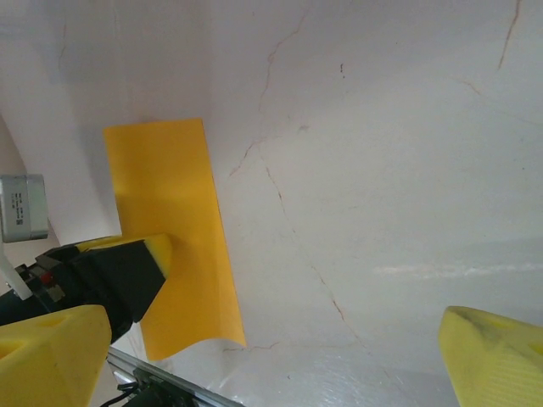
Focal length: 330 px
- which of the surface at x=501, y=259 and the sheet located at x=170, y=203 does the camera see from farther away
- The sheet located at x=170, y=203
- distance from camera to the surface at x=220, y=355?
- Roughly 33.4cm
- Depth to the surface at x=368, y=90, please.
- Roughly 14.2cm
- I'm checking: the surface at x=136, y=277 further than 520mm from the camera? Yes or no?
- No
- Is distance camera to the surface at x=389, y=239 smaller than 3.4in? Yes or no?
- No
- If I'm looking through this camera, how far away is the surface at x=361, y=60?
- Roughly 14.0cm
